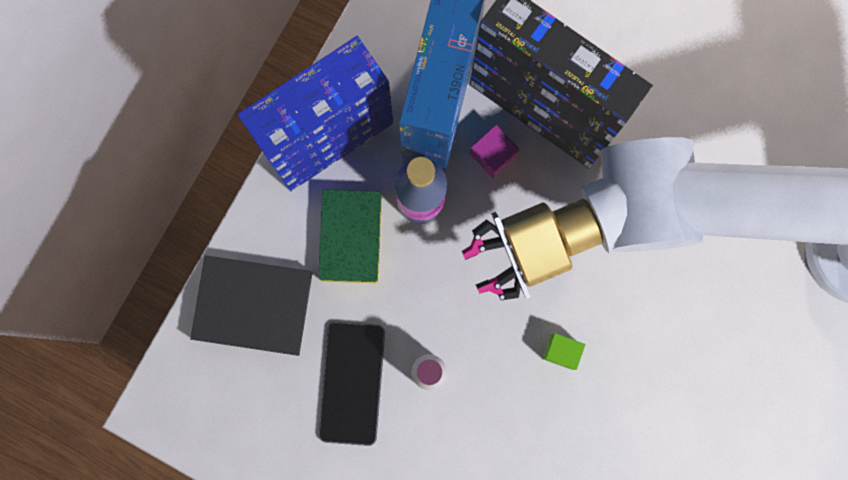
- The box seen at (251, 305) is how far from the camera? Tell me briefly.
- The camera is 1.52 metres from the box seen at (251, 305).
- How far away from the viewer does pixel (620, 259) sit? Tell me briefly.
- That's 1.55 metres.
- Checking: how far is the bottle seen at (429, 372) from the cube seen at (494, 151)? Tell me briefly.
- About 0.29 metres, straight-line.
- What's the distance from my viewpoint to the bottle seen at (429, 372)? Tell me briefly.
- That's 1.44 metres.
